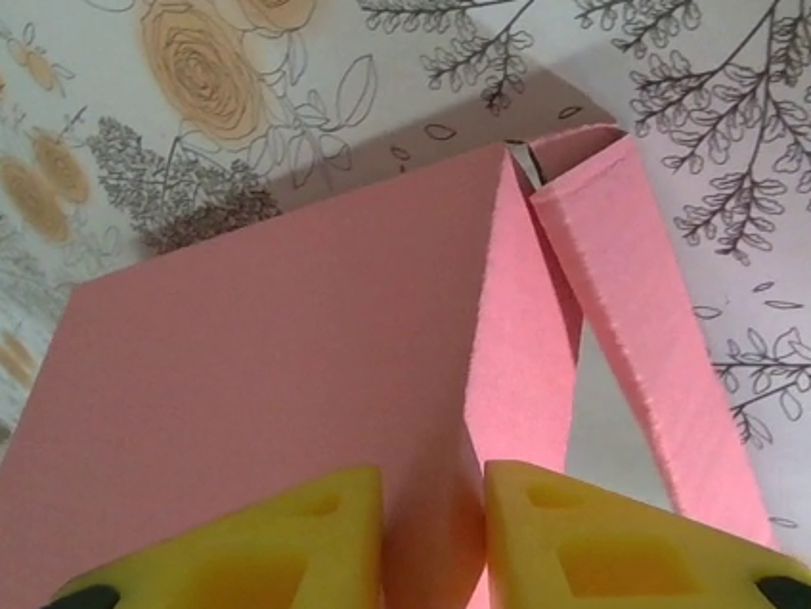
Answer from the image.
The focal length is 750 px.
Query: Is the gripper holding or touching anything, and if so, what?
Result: The edge of a pink cardboard box, it seems
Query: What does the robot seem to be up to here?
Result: Opening or closing a box
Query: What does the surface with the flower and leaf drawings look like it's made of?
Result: It looks like a smooth printed sheet, perhaps a paper or plastic table covering.
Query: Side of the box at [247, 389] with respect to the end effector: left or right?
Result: Left, I think.
